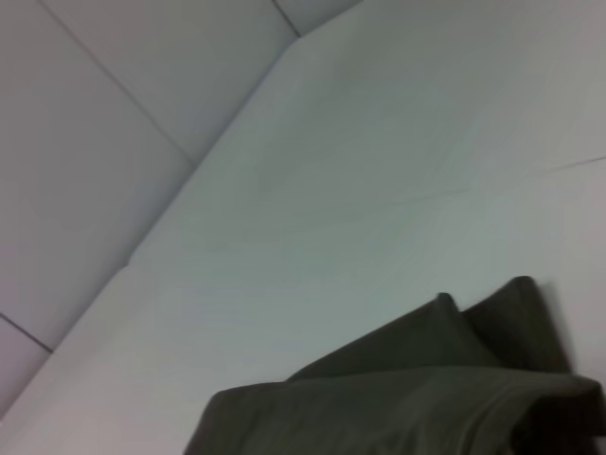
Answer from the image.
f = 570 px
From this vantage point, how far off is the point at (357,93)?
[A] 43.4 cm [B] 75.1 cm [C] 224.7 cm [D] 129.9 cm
[B] 75.1 cm
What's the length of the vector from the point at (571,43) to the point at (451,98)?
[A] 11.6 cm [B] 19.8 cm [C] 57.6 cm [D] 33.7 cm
[A] 11.6 cm
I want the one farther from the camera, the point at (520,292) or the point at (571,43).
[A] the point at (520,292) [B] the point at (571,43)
[B] the point at (571,43)
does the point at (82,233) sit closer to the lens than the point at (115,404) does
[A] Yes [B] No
[B] No
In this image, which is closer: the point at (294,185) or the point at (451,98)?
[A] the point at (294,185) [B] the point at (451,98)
[B] the point at (451,98)
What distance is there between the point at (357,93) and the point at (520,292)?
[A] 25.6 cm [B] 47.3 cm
[B] 47.3 cm
